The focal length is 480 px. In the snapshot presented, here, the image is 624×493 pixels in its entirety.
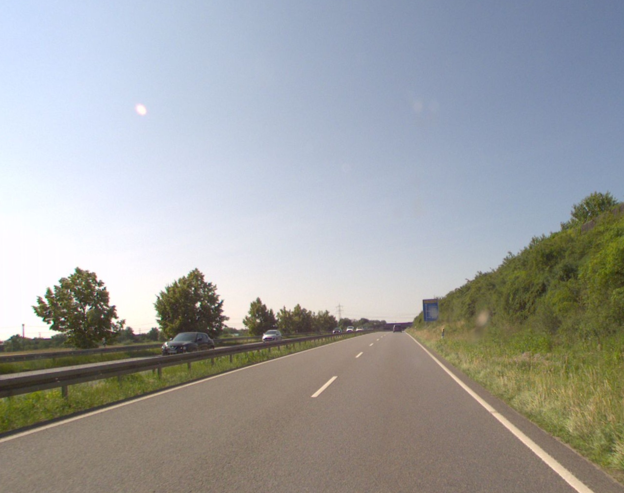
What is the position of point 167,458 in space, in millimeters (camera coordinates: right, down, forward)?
(-1659, 2453, 5559)

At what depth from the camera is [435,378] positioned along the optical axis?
40.8 ft

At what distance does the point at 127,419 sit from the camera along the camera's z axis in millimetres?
8375

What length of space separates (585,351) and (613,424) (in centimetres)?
1073

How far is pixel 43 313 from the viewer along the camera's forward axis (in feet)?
113

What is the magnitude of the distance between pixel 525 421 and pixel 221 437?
175 inches

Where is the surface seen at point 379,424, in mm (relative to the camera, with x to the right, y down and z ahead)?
(1041, 2665, 6872)

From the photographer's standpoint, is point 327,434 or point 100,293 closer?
point 327,434

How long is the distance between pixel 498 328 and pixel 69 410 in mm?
24229

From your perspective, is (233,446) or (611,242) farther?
(611,242)

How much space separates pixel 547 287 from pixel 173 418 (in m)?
16.3

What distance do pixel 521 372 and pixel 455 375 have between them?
3361 mm

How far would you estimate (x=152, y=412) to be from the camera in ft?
28.6

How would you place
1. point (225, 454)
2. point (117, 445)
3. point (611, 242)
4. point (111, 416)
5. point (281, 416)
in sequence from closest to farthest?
point (225, 454) → point (117, 445) → point (281, 416) → point (111, 416) → point (611, 242)

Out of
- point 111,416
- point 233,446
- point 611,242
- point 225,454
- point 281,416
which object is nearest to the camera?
point 225,454

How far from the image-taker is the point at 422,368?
15.6m

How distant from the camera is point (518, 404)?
24.8 feet

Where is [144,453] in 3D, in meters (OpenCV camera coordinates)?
(-2.03, 2.52, 5.93)

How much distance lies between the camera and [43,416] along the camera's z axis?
8999 mm

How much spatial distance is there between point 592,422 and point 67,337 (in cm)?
3697

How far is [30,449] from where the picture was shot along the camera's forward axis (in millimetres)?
6493

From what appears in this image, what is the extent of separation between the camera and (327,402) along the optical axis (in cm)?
908
